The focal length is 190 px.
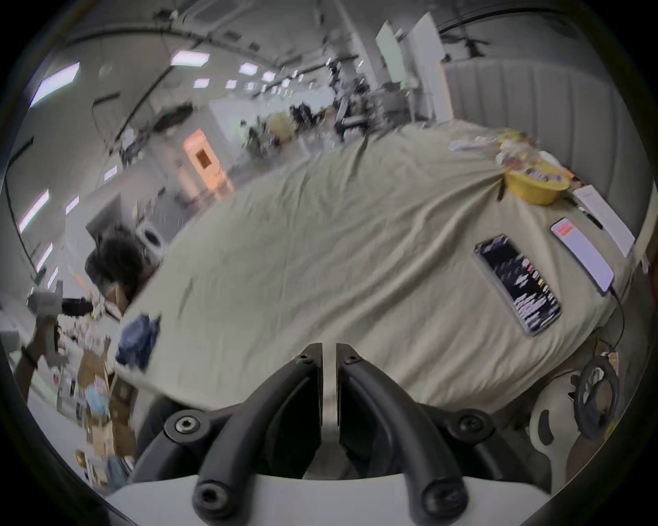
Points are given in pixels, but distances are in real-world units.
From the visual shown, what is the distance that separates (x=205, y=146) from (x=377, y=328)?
8137 millimetres

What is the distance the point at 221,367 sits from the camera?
0.250 m

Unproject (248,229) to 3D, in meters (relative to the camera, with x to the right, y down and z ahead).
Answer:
(-0.242, -0.100, 0.547)

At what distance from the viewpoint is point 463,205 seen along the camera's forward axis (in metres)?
0.300

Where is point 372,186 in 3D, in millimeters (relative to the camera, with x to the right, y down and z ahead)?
(108, -191, 456)

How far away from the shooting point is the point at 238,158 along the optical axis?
5.798 meters

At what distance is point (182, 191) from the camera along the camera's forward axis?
18.489 ft

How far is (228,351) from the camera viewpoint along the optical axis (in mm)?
269

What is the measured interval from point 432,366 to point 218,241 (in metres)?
0.666

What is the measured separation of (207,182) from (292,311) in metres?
8.042

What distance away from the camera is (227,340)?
11.22 inches

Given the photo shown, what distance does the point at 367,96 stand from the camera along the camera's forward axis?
3.003 meters

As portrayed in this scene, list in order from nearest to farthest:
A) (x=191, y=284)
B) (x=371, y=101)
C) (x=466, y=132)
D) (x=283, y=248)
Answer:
(x=283, y=248)
(x=191, y=284)
(x=466, y=132)
(x=371, y=101)

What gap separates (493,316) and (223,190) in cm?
573.9

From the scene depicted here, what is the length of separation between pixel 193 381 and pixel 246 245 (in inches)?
13.70

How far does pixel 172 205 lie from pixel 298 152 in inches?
116.61

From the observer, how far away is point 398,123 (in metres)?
3.026

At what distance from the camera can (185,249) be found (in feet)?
2.382

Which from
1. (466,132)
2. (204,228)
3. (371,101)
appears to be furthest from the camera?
(371,101)

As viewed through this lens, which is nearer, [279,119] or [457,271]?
[457,271]

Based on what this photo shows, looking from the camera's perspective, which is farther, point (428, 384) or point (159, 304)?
point (159, 304)

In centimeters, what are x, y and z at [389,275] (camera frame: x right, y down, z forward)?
(8.5, 1.7, 26.6)

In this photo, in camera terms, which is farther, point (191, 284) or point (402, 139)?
point (402, 139)
